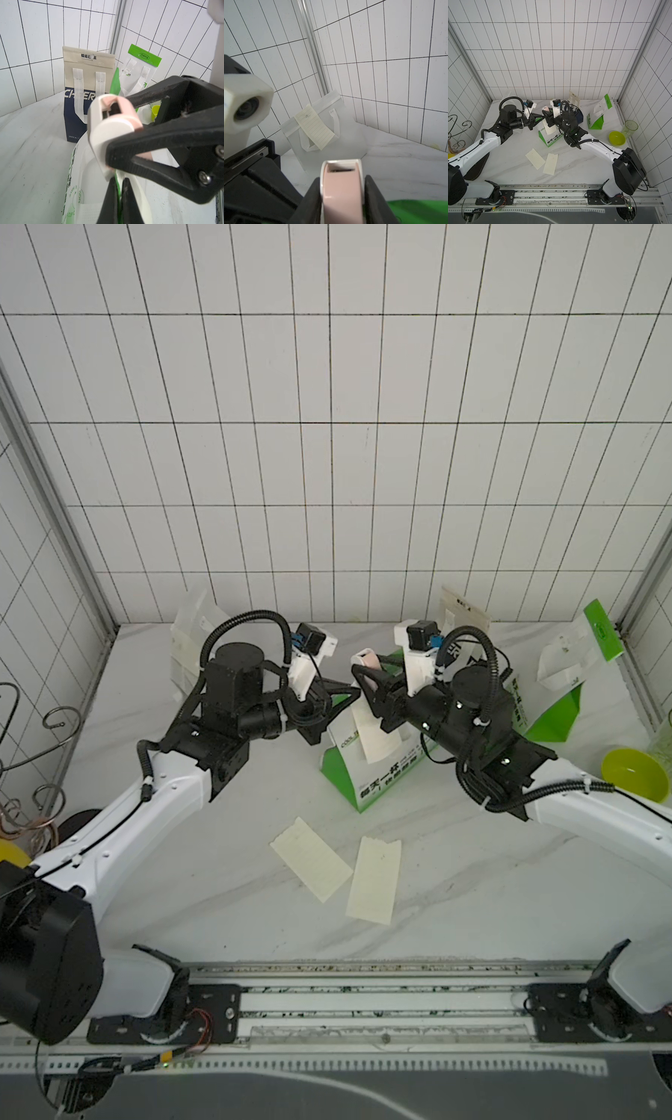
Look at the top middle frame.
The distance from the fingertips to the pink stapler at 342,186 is 0.6 in.
